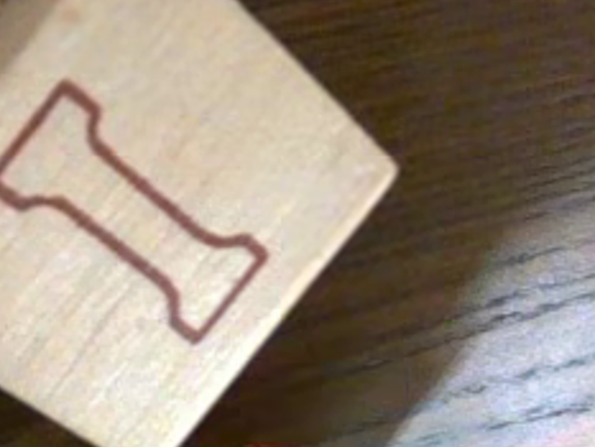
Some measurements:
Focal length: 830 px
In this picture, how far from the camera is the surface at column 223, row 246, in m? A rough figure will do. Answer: Roughly 0.06 meters.
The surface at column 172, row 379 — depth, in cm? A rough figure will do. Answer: Roughly 6 centimeters.
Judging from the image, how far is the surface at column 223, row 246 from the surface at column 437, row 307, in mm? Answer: Roughly 57 millimeters.
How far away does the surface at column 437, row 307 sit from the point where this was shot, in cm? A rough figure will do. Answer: Roughly 11 centimeters.
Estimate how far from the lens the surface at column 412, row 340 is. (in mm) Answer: Roughly 111 millimeters.
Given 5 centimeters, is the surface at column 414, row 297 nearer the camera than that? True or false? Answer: False.
